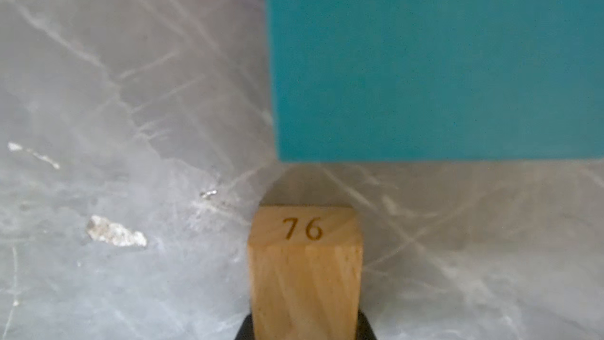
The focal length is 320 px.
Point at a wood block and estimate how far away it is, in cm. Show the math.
Pixel: (296, 331)
Edge pixels: (252, 318), (356, 318)
Apparent size = 356 − 252 = 104 px
Actual size ≈ 2.3 cm
Depth = focal length × actual size / apparent size = 320 × 2.3 / 104 = 7.1 cm
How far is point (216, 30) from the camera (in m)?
0.062
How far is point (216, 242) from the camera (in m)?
0.081
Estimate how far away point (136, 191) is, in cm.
7.6
